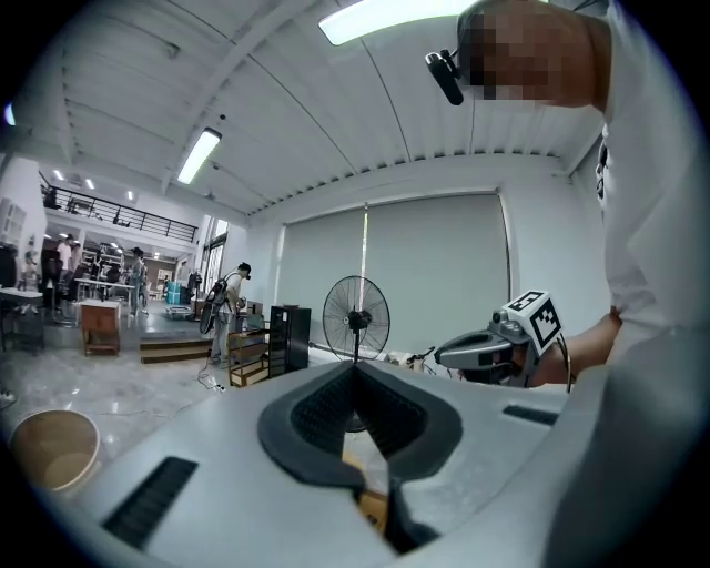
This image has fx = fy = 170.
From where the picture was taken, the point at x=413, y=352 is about 1.79 meters away.
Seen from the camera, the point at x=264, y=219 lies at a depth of 3.18 meters.
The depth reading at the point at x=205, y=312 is 2.03 meters.
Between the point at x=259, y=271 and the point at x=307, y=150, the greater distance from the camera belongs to the point at x=259, y=271.
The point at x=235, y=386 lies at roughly 1.62 meters from the camera.
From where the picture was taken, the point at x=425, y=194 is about 1.93 meters away.
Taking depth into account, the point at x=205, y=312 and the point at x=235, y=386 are 1.20 meters apart.
